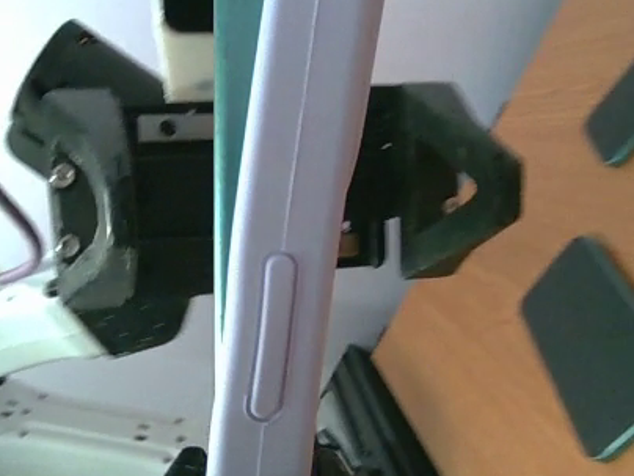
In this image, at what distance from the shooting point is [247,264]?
6.2 centimetres

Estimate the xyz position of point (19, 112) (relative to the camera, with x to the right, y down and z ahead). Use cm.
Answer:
(-13.1, -5.6, 26.0)

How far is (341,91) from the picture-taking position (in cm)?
6.2

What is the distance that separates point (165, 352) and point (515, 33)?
54.9 cm

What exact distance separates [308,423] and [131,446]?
40.5 cm

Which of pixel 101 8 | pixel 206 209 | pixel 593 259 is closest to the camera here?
pixel 206 209

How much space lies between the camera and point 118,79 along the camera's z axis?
0.26 m

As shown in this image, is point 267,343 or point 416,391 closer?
point 267,343

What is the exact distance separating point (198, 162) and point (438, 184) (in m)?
0.08

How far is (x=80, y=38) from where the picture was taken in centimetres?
25.8

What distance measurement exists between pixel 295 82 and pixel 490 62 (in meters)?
0.70

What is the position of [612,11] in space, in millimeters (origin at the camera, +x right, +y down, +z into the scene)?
(243, -186, 540)

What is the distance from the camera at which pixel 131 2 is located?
0.63 m

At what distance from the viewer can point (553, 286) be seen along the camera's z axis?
0.43 metres

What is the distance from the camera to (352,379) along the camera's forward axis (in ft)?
2.33

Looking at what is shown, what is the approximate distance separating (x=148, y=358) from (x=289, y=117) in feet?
2.41

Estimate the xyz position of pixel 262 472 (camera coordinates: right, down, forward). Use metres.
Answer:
(-0.006, 0.025, 0.065)

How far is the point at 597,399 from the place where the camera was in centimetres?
35.4

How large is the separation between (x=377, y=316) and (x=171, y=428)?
374mm

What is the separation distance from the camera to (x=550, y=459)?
37.7cm

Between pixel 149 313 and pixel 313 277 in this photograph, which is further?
pixel 149 313

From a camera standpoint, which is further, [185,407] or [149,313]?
[185,407]

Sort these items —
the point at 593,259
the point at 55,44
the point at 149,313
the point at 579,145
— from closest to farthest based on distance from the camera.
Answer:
the point at 55,44 → the point at 149,313 → the point at 593,259 → the point at 579,145
